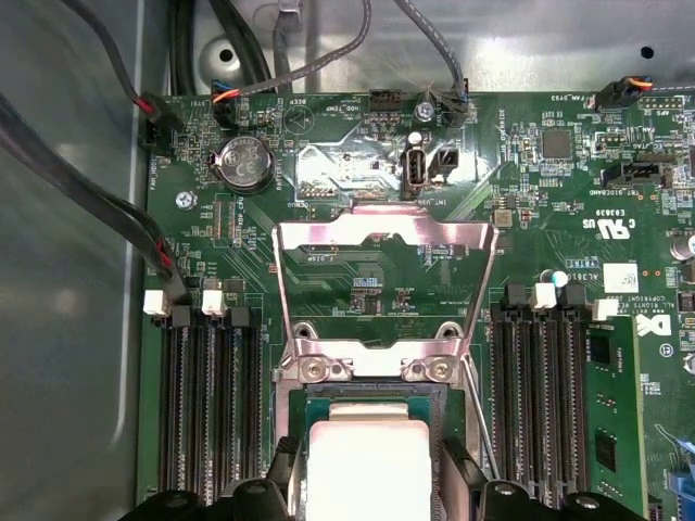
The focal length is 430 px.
Q: Straight-line distance, pixel <387, 276> to pixel <36, 204> in cm?
A: 11.3 cm
Q: Measure how far the cpu at <369, 467> and the board at <520, 217> are from each other. Report lengths in cm.
A: 10.8 cm
Q: Can you tell if pixel <459, 70> is closer to the camera than the board at <520, 217>?
A: yep
Q: Work out how much farther pixel <289, 36> lies from the camera than the cpu at <369, 467> does. Report lengths in cm.
A: 4.9 cm
Q: From where the camera stands, is pixel <387, 276> or pixel <36, 204> closer?
A: pixel <36, 204>
Q: I'd like to know the distance between pixel <289, 36> and pixel <101, 91>. Report lengths in cm.
A: 8.6 cm
Q: Tell me the distance between the camera and pixel <236, 144>. Report lengths in cm.
A: 16.5 cm
Q: how much further is pixel <101, 91> than pixel <53, 450> from the cam
Report lengths in cm.
A: 2.4 cm
